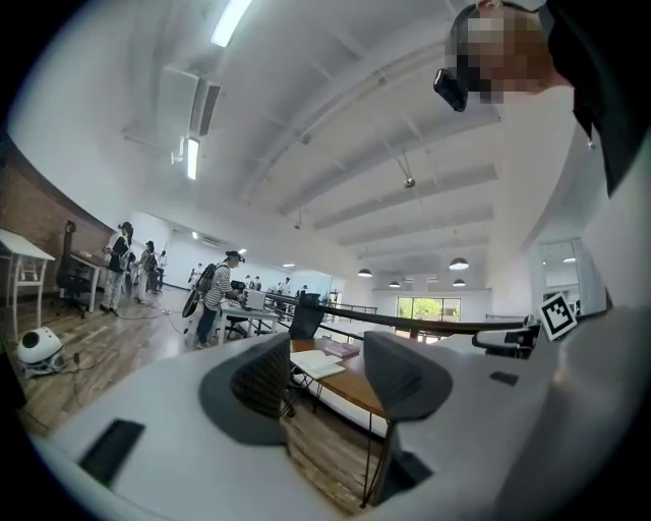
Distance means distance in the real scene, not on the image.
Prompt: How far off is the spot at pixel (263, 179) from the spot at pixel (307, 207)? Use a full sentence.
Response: The segment joining the spot at pixel (307, 207) and the spot at pixel (263, 179) has a length of 165 cm.

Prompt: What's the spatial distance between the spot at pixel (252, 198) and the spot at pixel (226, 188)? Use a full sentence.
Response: Measured in 3D, the distance from the spot at pixel (252, 198) to the spot at pixel (226, 188) is 78 cm.

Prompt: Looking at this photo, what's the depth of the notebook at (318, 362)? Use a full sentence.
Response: The camera depth at the notebook at (318, 362) is 70 cm.

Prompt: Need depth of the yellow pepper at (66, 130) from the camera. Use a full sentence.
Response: This photo doesn't show any yellow pepper.

